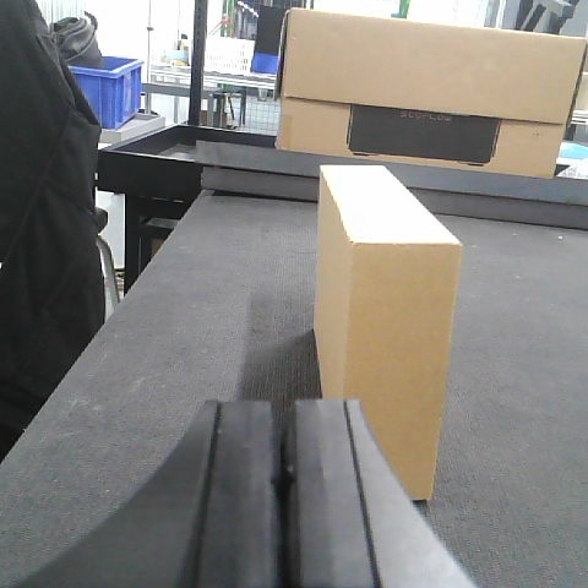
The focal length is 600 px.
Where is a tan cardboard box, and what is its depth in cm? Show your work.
Pixel: (413, 92)
Opposite edges: (280, 78), (571, 108)
Size in pixels = sqrt((571 - 280)^2 + (108 - 78)^2) = 293 px
Actual size ≈ 47.0 cm
Depth = focal length * actual size / size in pixels = 600 * 47.0 / 293 = 96.2 cm
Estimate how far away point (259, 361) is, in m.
0.477
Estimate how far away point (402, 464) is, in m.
0.329
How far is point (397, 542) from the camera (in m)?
0.074
